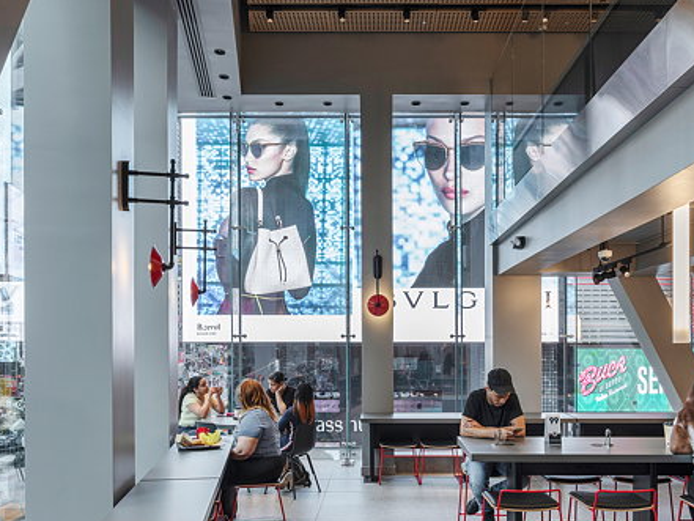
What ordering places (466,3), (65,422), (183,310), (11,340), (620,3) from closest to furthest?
(65,422) < (620,3) < (11,340) < (466,3) < (183,310)

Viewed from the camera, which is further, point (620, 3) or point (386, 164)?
point (386, 164)

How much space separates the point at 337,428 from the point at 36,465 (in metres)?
7.31

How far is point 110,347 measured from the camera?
11.2 feet

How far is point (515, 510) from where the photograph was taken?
15.1 feet

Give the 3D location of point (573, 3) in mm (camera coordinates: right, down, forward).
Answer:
(1870, -2108, 5929)

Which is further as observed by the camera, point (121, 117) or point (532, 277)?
point (532, 277)

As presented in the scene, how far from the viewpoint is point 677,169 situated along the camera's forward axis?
12.4ft

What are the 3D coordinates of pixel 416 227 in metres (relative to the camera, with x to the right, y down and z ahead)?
(1.02, -0.48, 10.47)

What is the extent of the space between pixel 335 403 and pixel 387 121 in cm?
408

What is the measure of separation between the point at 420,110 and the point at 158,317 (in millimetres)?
5462

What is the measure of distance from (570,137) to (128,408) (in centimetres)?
375

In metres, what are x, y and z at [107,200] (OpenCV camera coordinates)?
(-1.13, -0.28, 3.46)

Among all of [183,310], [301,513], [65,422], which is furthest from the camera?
[183,310]

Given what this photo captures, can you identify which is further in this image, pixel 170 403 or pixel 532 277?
pixel 532 277

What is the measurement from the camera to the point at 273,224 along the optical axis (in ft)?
34.8

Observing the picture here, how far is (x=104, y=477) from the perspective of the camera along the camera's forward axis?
3.48 m

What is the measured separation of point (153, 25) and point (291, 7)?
2881 mm

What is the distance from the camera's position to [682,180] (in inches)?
157

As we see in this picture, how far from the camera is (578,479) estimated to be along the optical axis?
598 centimetres

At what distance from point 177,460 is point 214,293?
216 inches

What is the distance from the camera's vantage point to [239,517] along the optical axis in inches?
274

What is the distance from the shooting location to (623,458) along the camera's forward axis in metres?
4.98
